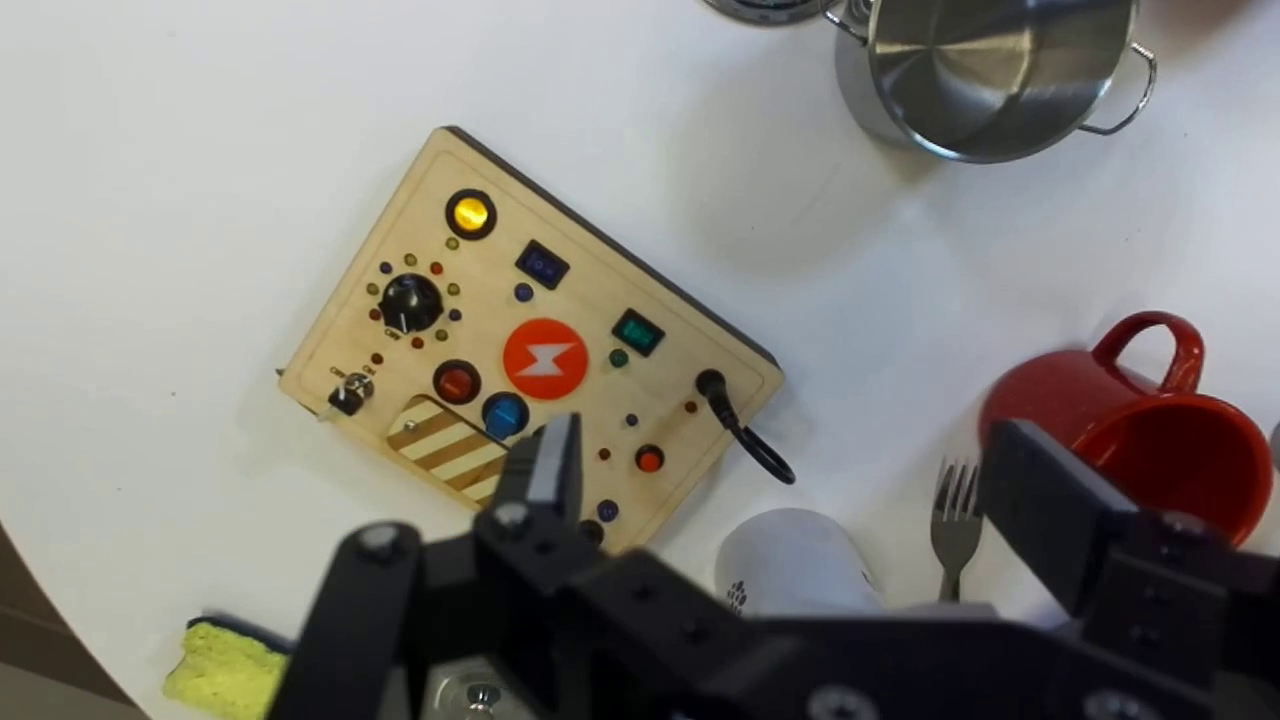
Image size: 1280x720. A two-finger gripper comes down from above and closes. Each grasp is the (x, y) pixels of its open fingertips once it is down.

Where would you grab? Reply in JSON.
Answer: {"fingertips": [[388, 338], [433, 268]]}

